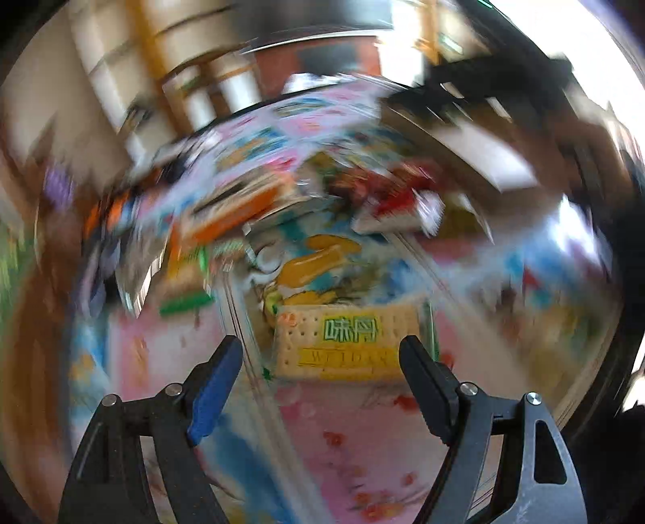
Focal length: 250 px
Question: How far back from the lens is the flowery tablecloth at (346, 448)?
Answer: 11.3 cm

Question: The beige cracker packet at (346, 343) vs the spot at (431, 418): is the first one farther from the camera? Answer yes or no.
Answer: yes

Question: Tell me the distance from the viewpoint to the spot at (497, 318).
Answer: 13.8 cm

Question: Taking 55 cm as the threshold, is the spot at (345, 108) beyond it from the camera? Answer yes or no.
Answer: no

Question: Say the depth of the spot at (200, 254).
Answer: 18.5 cm

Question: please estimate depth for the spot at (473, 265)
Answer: 16.5 cm

